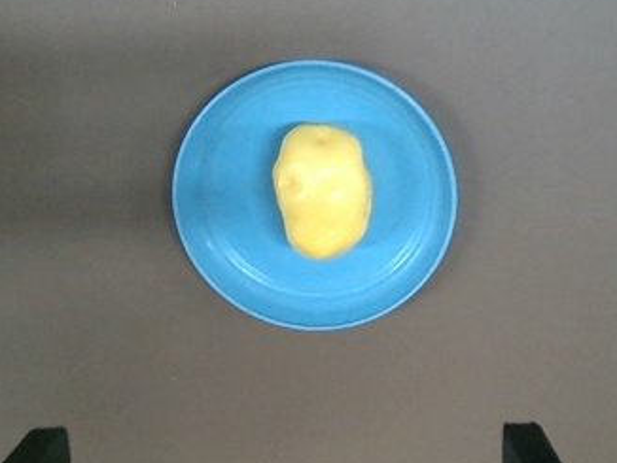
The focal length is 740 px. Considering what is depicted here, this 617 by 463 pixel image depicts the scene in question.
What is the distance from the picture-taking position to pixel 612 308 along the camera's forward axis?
1.788 ft

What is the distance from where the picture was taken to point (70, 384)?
60.6cm

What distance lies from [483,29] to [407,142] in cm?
9.2

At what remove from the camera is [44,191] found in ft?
1.803

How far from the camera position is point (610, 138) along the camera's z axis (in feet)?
1.642

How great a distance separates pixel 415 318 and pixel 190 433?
209mm

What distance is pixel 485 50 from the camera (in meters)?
0.486

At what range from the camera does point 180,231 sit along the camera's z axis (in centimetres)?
52.6

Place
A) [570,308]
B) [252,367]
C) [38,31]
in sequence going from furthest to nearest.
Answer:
[252,367] > [570,308] > [38,31]

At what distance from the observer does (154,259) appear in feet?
1.843

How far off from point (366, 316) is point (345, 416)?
4.04 inches

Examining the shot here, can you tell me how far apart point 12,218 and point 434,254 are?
0.316 meters

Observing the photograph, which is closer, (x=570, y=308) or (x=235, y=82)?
(x=235, y=82)

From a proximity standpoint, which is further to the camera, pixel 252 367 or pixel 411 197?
pixel 252 367

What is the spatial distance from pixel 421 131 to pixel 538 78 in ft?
0.290

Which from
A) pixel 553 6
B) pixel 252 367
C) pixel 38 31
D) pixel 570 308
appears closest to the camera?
pixel 553 6

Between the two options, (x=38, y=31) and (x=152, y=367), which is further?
(x=152, y=367)

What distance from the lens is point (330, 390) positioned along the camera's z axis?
58.9 centimetres

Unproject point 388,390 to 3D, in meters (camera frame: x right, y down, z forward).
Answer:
(0.064, 0.124, 0.585)

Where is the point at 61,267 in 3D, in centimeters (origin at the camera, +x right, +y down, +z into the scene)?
(-18.8, 2.7, 57.0)

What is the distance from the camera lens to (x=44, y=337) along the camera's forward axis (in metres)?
0.593

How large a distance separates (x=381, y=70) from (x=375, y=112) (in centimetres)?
2.9

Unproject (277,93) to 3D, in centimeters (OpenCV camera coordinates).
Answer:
(-2.1, -9.5, 50.0)
